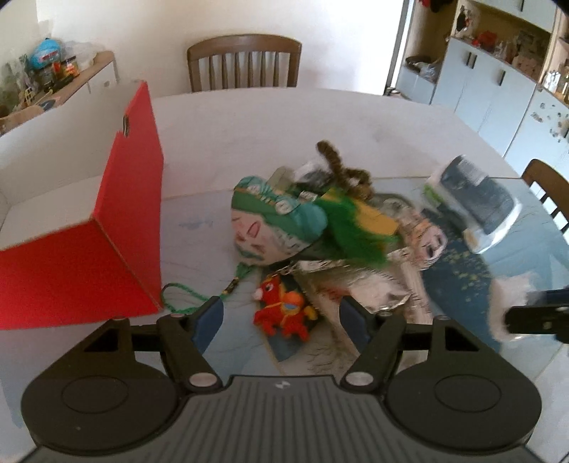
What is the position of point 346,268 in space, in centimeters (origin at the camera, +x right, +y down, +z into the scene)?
(4.8, 2.3, 19.2)

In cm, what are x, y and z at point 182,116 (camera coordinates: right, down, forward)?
(-16.2, -19.5, 37.9)

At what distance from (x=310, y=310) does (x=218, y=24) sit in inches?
44.17

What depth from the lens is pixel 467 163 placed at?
0.24 meters

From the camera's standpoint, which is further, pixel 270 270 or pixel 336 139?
pixel 336 139

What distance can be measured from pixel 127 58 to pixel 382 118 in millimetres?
1035

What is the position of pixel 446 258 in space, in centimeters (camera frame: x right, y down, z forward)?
(16.8, 2.2, 23.4)

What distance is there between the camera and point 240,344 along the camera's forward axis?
0.575ft

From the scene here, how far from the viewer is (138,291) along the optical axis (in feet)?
0.50

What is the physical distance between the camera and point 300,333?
0.565 feet

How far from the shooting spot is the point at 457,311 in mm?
196

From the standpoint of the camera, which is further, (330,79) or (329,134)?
(330,79)

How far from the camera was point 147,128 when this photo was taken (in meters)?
0.22

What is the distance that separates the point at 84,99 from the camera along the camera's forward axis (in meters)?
0.20

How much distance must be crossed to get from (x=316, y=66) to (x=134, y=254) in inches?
48.06

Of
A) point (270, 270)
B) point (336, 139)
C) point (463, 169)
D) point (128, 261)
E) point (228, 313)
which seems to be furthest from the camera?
point (336, 139)

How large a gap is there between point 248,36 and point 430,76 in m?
2.18

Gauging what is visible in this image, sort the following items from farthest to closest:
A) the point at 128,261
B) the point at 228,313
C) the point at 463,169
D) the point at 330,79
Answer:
the point at 330,79 → the point at 463,169 → the point at 228,313 → the point at 128,261

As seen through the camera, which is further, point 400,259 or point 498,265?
point 498,265

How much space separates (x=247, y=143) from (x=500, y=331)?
0.34 m

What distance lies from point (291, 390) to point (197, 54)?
1072mm

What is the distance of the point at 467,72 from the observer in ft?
5.04

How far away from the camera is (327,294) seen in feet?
0.59
